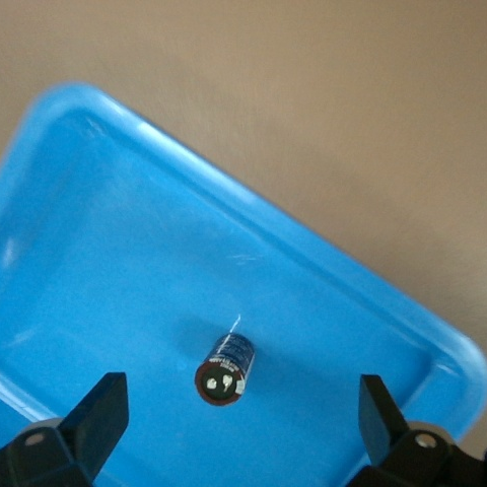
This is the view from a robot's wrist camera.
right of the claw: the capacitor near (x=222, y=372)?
No.
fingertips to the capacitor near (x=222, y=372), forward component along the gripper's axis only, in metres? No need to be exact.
Approximately 0.06 metres.
